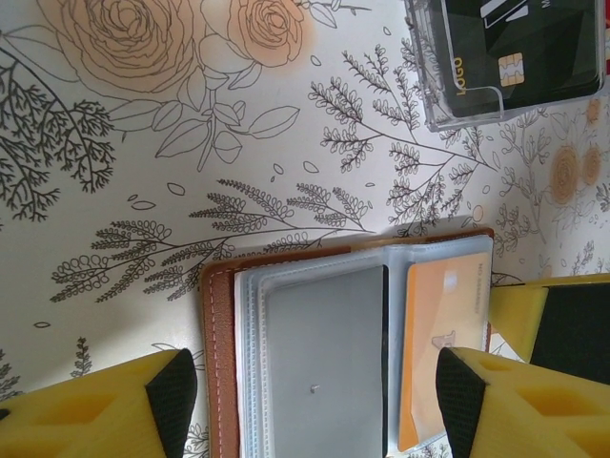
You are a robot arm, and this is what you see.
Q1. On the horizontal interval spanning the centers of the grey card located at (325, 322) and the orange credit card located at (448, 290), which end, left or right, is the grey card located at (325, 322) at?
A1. Left.

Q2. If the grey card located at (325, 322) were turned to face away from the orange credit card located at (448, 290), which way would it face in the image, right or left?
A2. Left.

